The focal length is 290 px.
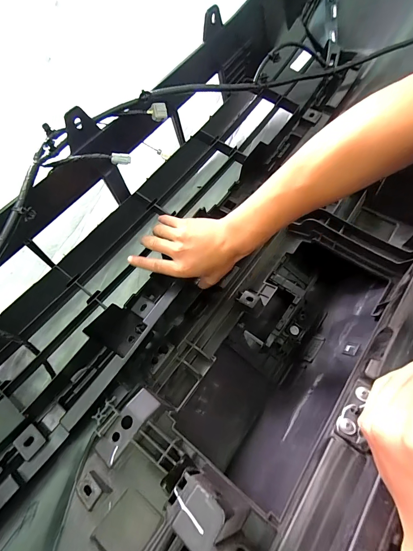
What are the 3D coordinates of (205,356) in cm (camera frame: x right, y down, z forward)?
(-0.4, 11.7, 43.7)

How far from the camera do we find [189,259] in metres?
0.407

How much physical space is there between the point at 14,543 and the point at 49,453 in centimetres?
9.3

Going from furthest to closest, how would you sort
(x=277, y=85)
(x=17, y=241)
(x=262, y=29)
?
1. (x=262, y=29)
2. (x=277, y=85)
3. (x=17, y=241)

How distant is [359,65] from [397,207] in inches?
11.71

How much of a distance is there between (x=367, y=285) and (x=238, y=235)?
0.913ft

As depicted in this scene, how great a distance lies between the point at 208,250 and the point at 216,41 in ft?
1.627

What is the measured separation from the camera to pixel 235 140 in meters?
0.725

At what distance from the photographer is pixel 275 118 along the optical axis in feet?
2.188

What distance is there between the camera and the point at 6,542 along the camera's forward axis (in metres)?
0.315

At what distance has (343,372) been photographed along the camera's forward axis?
440 mm

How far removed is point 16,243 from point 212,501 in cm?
40.7

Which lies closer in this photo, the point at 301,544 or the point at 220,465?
the point at 301,544

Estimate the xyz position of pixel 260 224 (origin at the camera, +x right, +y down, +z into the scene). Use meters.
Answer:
(0.063, -0.063, 0.367)

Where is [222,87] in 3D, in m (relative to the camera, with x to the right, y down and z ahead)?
(0.025, -0.339, 0.524)

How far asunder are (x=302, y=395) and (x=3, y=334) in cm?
41.9

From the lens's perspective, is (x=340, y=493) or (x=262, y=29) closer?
(x=340, y=493)

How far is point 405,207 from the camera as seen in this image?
0.575 metres

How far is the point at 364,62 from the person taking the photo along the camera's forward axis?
0.604 m

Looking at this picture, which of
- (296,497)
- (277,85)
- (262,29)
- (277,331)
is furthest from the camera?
(262,29)

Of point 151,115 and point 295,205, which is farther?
point 151,115

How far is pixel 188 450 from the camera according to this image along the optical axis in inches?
14.29

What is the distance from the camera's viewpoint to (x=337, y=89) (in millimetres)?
619
